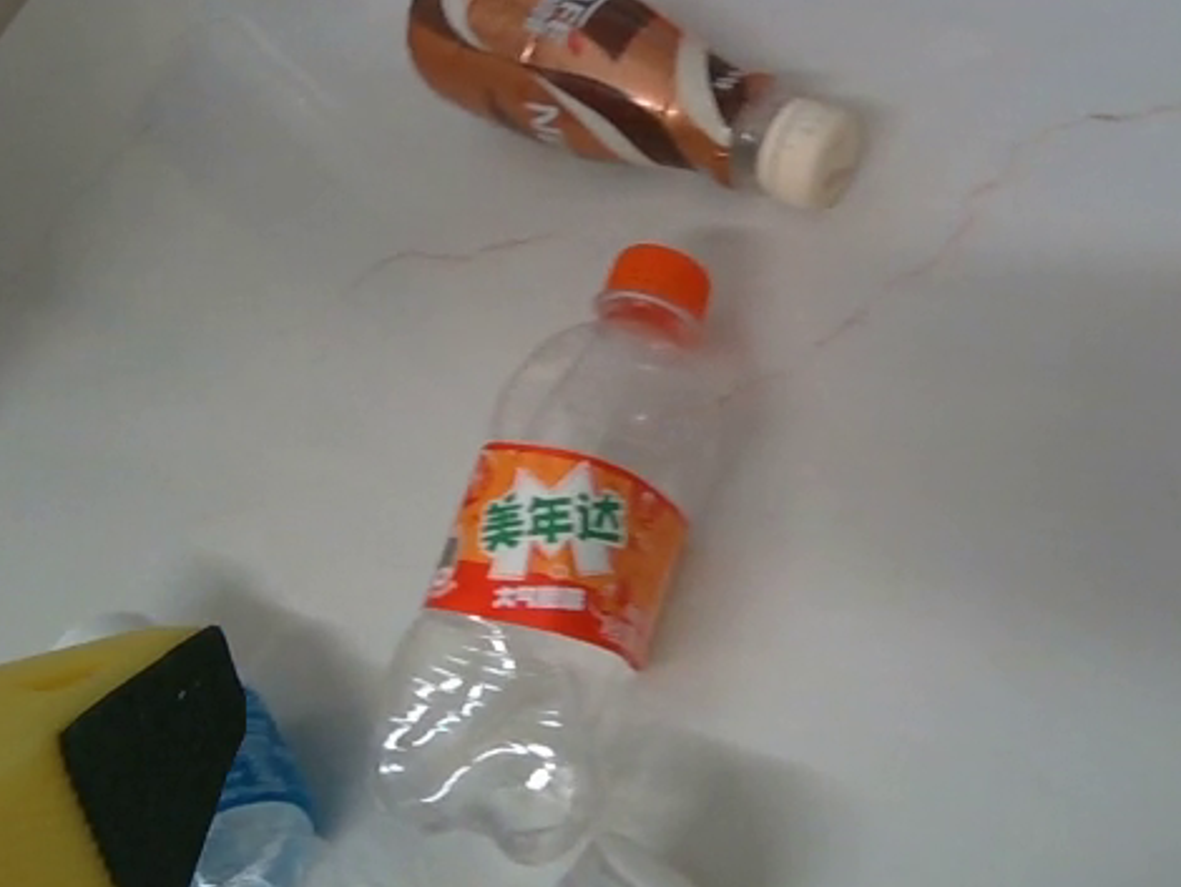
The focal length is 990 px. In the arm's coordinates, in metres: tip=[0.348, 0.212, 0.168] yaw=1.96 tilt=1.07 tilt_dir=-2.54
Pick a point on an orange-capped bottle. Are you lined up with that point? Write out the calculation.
Orange-capped bottle: pixel (564, 556)
Spot straight below the gripper: (957, 833)
Error right in the picture ≈ -0.073 m
Error up in the picture ≈ 0.053 m
Picture right, in the arm's axes = (cos(yaw), sin(yaw)) = (cos(1.96), sin(1.96)) = (-0.379, 0.925)
Picture up, in the arm's axes = (-sin(yaw), cos(yaw)) = (-0.925, -0.379)
Move = error right × picture right + error up × picture up = -0.073 × (-0.379, 0.925) + 0.053 × (-0.925, -0.379) = (-0.021, -0.088) m
New position = tip + move = (0.348, 0.212) + (-0.021, -0.088) = (0.327, 0.124) m
Distance to move = √((-0.021)² + (-0.088)²) = 0.090 m
Lined up (within 0.02 m)? 0.090 ≥ 0.02, so no
